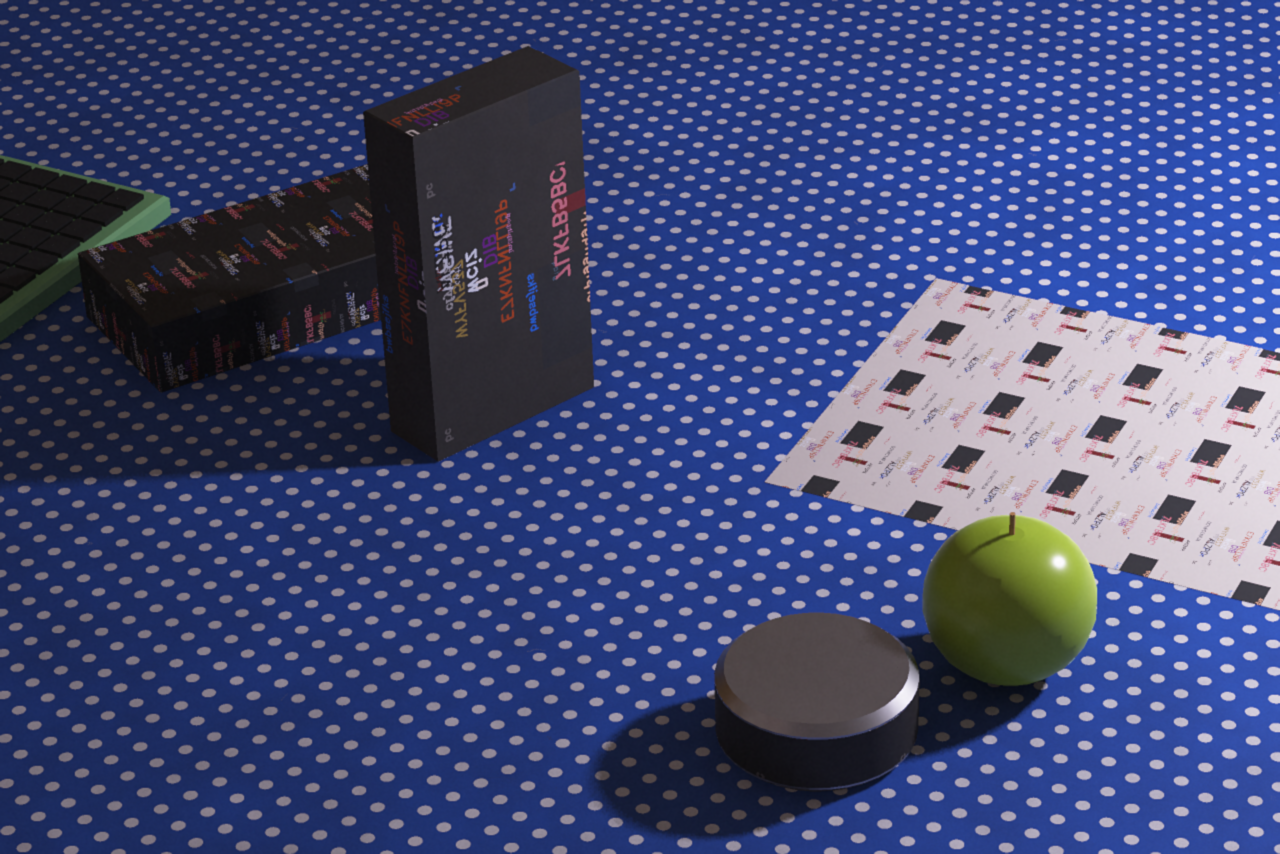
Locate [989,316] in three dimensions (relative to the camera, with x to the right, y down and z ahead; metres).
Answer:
(0.178, -0.056, 1.645)

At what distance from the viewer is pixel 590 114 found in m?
1.851

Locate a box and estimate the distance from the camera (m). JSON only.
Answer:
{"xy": [238, 281], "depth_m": 1.622}

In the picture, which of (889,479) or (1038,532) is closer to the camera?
(1038,532)

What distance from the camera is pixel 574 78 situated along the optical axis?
59.28 inches

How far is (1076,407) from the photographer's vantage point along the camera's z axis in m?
1.570

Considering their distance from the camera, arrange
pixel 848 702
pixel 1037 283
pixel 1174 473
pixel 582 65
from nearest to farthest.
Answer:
pixel 848 702 → pixel 1174 473 → pixel 1037 283 → pixel 582 65

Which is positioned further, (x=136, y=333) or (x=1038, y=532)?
(x=136, y=333)

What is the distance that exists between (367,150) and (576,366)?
16.7 centimetres

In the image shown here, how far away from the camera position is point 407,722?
137.6 cm

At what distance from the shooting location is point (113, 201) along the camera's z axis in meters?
1.745

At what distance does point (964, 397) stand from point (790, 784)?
31.8 cm

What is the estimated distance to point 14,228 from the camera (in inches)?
67.82

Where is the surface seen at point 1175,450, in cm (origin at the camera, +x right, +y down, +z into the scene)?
(25.4, 1.1, 153.5)

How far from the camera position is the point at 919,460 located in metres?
1.534

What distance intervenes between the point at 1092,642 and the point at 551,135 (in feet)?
1.136

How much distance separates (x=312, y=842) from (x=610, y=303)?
17.42 inches

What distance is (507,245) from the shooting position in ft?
4.986
